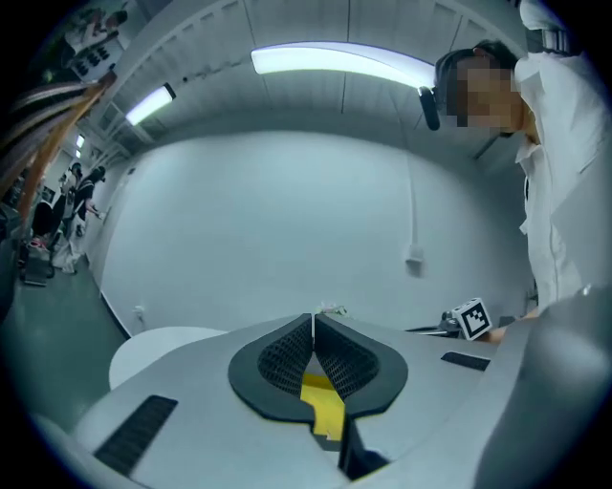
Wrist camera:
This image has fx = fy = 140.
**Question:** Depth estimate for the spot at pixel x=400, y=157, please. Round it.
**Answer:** About 0.86m from the camera.

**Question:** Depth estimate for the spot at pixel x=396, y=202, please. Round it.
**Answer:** About 0.77m from the camera.

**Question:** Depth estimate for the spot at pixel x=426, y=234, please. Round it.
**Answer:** About 0.71m from the camera.

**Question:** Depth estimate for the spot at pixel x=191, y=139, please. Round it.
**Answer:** About 1.11m from the camera.

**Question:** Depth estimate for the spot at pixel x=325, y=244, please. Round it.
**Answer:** About 0.74m from the camera.

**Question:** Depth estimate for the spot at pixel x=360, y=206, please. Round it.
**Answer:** About 0.78m from the camera.

